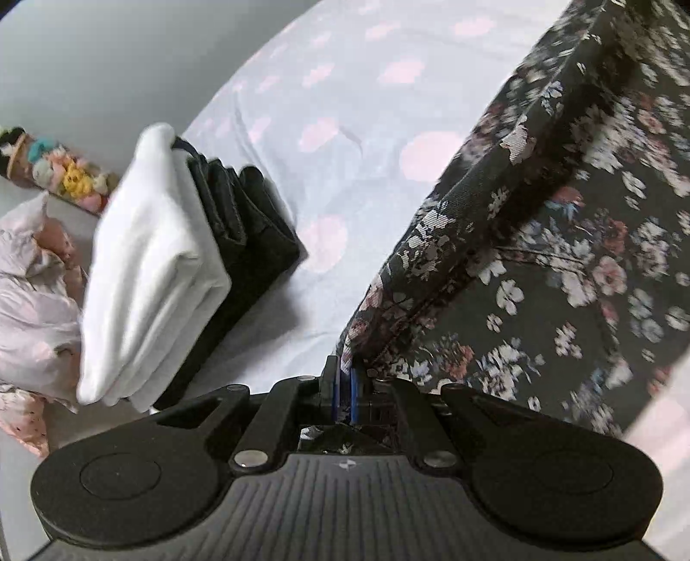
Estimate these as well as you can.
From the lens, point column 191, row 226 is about 9.4 inches away.
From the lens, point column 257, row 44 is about 49.5 inches away.
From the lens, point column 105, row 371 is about 10.0 inches away.
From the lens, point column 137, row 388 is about 11.9 inches away.
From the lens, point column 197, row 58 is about 46.6 inches away.
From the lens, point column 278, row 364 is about 12.6 inches away.
